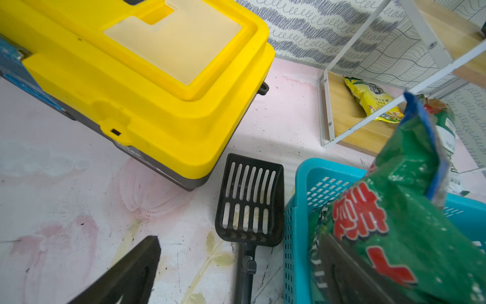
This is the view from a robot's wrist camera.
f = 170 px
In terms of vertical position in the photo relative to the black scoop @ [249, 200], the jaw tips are further down.
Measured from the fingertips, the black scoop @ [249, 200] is 17.7 centimeters away.
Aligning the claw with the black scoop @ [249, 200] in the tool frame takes 1.5 centimeters right and 10.3 centimeters down.
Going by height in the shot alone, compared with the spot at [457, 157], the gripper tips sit lower.
